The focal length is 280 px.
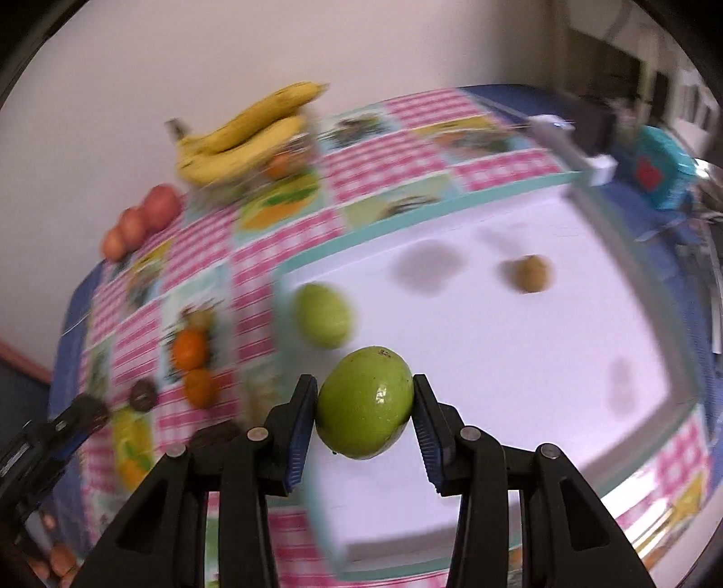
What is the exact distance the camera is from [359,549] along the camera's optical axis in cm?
13.5

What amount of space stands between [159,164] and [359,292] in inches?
18.53

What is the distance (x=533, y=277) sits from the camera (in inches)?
6.48

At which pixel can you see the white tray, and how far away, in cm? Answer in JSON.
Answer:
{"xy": [519, 384], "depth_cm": 15.6}

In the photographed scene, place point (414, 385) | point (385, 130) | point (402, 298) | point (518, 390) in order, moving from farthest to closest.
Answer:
point (385, 130)
point (402, 298)
point (518, 390)
point (414, 385)

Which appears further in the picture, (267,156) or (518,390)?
(267,156)

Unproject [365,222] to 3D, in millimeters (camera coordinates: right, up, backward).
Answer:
(5, 80, -242)

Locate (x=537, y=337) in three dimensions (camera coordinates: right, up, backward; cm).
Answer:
(12.3, -1.8, -16.4)

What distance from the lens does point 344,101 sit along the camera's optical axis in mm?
362

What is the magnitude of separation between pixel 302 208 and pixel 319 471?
246 millimetres

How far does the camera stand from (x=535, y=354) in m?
0.160

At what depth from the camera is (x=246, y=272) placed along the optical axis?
26.1 centimetres

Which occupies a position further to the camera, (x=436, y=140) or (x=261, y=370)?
(x=436, y=140)

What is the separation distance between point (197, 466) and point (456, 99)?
0.501m

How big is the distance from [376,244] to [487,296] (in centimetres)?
9.6

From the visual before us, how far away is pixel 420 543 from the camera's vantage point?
12.8 cm

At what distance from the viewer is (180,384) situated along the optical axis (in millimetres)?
230

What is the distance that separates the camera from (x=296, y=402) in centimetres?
9.7

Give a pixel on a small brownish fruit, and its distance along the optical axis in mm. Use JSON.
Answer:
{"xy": [529, 273], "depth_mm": 166}

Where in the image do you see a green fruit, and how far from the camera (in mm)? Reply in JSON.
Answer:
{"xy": [365, 403], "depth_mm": 97}
